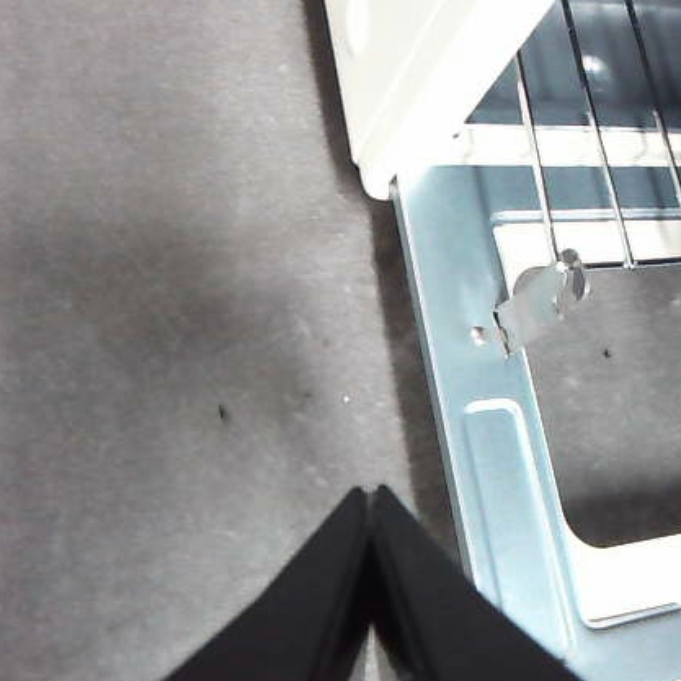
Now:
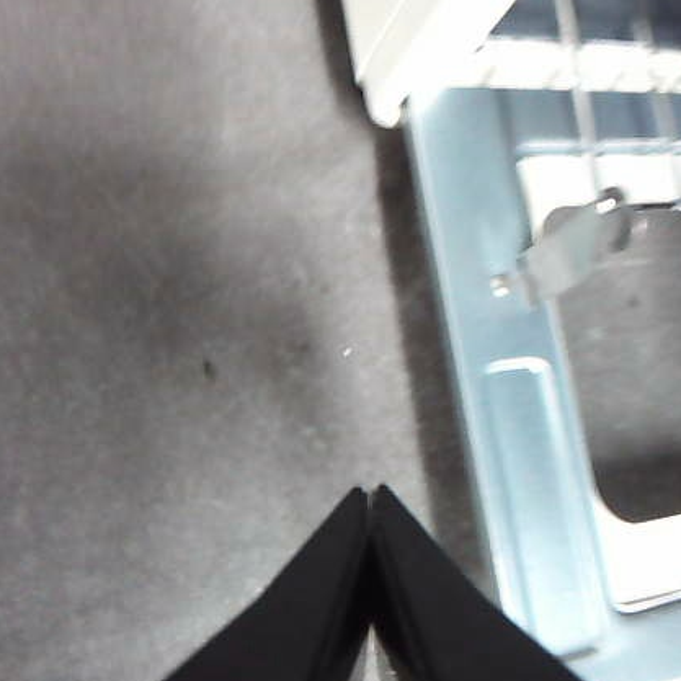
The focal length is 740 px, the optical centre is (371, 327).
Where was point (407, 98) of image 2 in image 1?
[395, 176]
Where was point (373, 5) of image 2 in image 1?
[365, 102]
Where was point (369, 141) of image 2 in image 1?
[366, 213]
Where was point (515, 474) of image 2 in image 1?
[492, 503]
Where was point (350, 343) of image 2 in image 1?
[348, 391]
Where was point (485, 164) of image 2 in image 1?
[464, 232]
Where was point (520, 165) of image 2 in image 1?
[495, 232]
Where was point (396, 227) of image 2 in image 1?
[390, 287]
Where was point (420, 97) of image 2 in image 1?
[406, 175]
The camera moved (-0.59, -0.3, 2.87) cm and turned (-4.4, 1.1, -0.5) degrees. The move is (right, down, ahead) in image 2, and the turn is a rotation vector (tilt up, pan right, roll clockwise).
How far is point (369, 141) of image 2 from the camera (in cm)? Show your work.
In image 1: (366, 213)
Lens distortion: small
Without the rotation = (366, 213) rotated by (4.4, -1.1, 0.5) degrees = (353, 154)
Parallax in x = 353 - 369 = -16 px
Pixels from centre = 353 - 371 = -18 px
Depth = (focal length × move right - pixels from centre × move ahead) / parallax = (740 × (-0.59) - (-18) × 2.87) / (-16) = (-436.6 - (-51.66)) / (-16) = -384.94 / (-16) = 24.1 cm
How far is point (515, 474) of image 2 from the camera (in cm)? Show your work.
In image 1: (492, 503)
Lens distortion: small
Without the rotation = (492, 503) rotated by (4.4, -1.1, 0.5) degrees = (474, 444)
Parallax in x = 474 - 515 = -41 px
Pixels from centre = 474 - 371 = 103 px
Depth = (focal length × move right - pixels from centre × move ahead) / parallax = (740 × (-0.59) - 103 × 2.87) / (-41) = (-436.6 - 295.61) / (-41) = -732.21 / (-41) = 17.9 cm
